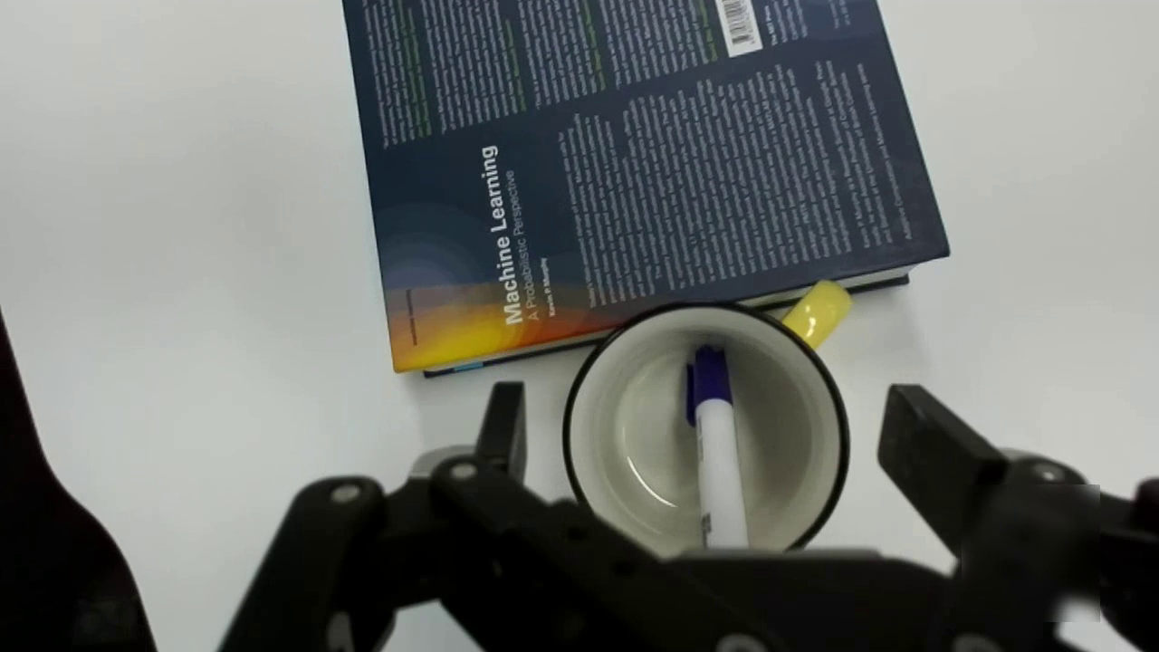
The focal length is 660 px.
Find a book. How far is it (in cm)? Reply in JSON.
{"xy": [641, 155], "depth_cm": 29.0}
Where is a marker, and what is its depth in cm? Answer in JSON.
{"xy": [710, 395], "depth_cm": 26.9}
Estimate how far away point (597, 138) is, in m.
0.295
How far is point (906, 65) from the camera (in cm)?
31.7
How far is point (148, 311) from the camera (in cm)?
37.1
